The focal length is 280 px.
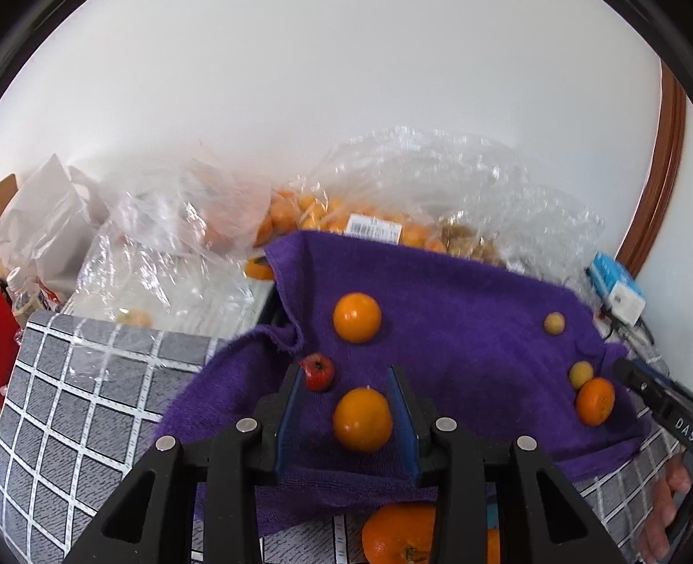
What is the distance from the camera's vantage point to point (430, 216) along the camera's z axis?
0.322 m

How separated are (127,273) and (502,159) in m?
0.463

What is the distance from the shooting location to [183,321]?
0.177 metres

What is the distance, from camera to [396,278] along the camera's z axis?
0.821 feet

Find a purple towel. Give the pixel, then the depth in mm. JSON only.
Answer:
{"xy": [462, 314], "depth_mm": 238}

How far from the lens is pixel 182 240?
20.5cm

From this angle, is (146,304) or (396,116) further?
(396,116)

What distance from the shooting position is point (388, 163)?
29.9cm

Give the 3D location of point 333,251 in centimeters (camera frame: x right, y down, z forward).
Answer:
(-1.1, -2.7, 24.6)

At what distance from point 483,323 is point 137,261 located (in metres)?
0.312

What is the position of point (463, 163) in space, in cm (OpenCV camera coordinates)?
(12.4, -12.8, 25.7)

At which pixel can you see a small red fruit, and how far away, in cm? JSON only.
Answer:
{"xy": [319, 372], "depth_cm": 15.1}

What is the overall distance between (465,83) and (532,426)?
1.296 ft

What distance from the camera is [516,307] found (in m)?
0.254

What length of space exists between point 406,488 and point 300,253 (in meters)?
0.185

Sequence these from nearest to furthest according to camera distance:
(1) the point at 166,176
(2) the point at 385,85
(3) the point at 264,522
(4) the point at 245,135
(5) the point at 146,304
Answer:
(3) the point at 264,522 → (5) the point at 146,304 → (1) the point at 166,176 → (2) the point at 385,85 → (4) the point at 245,135

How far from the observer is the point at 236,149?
0.328m

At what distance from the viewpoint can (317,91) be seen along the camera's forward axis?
0.290m

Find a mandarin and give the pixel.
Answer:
(595, 401)

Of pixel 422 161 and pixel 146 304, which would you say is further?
pixel 422 161

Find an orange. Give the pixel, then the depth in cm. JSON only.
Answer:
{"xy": [362, 420], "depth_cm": 12.1}
